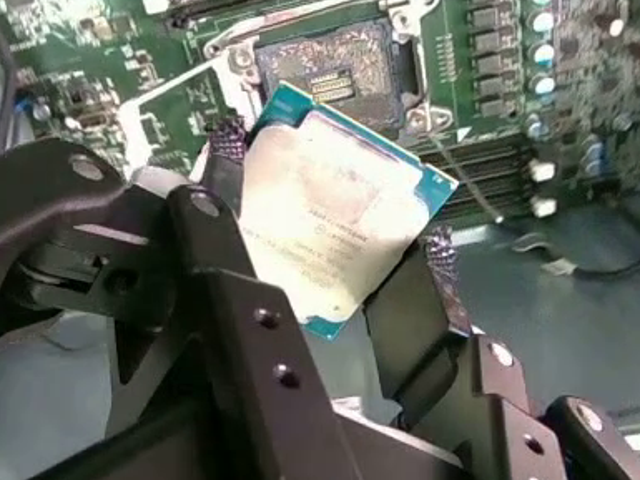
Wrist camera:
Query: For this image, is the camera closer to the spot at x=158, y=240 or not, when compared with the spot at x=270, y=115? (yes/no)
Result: Yes.
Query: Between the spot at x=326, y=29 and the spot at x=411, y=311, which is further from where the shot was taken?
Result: The spot at x=326, y=29 is the farther one.
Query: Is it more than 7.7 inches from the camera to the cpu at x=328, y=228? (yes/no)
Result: No.
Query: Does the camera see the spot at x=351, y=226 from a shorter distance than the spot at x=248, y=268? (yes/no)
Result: No.
